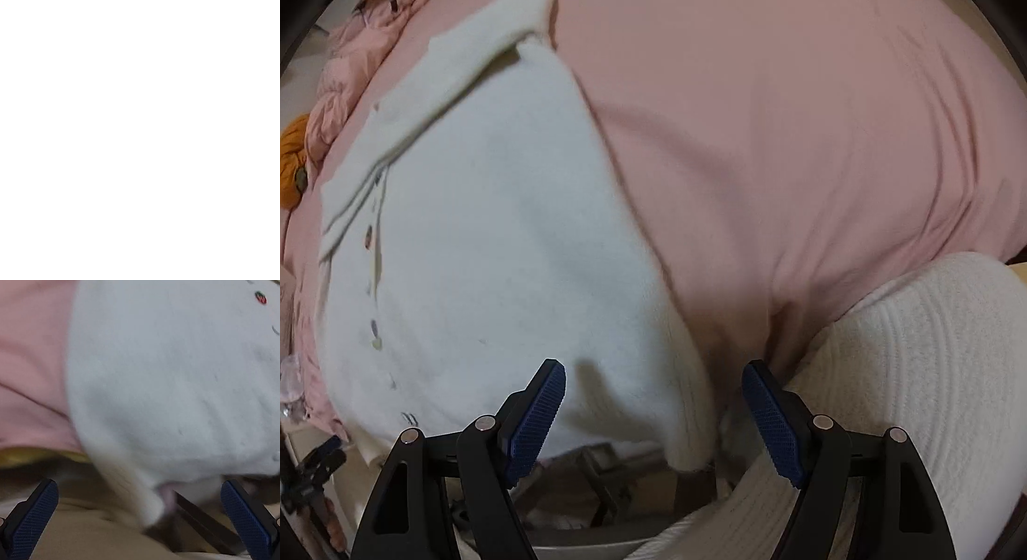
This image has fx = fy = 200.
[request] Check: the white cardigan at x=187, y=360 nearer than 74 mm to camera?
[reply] No.
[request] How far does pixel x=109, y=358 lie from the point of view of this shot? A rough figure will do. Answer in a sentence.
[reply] By my estimate, pixel x=109, y=358 is 137 mm from the camera.
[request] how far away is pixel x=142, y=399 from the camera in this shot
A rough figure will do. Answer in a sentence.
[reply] The estimated depth of pixel x=142, y=399 from the camera is 145 mm.
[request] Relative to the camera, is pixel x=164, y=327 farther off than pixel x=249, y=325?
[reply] No.
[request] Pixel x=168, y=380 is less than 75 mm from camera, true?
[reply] No.
